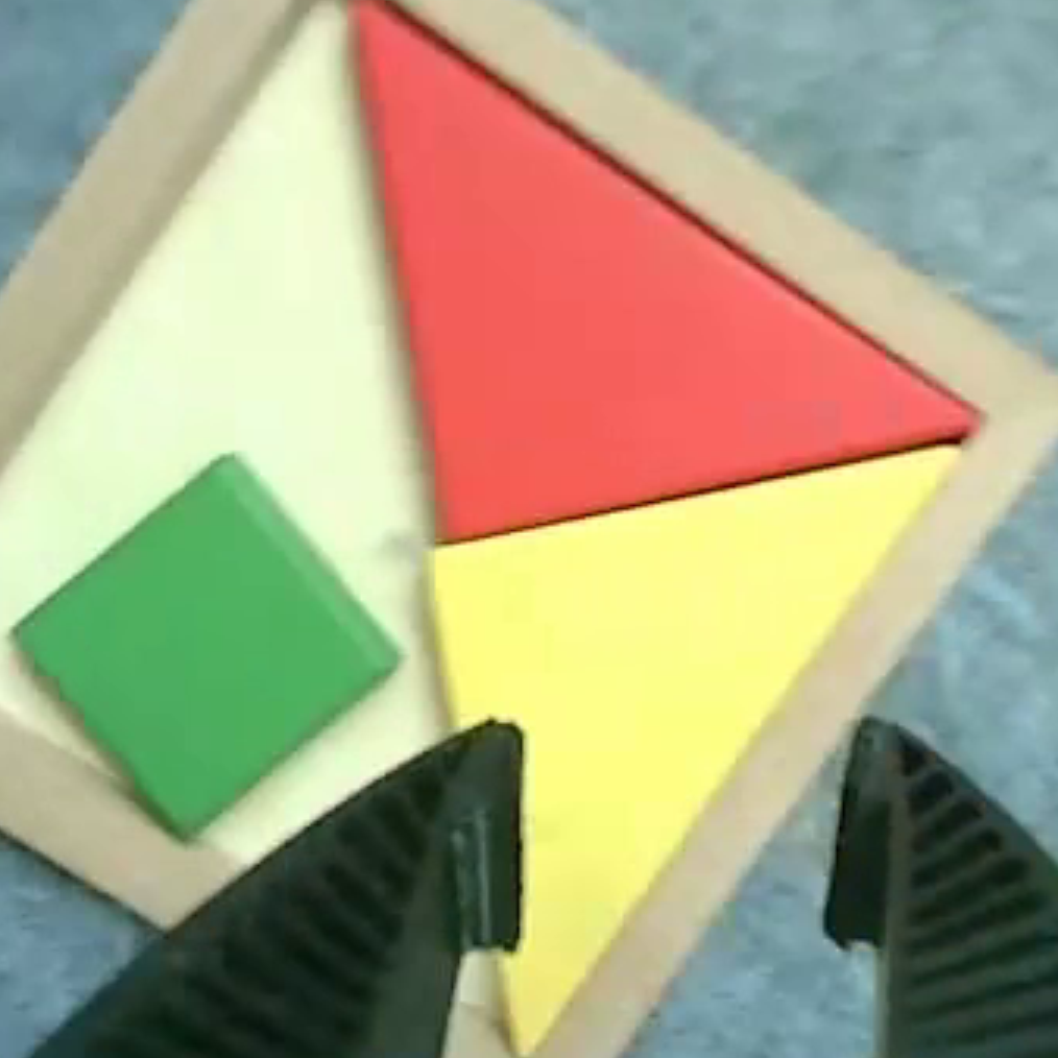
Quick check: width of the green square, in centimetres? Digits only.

3.5

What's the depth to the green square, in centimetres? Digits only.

17.4

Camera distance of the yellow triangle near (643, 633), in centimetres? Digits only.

17.5

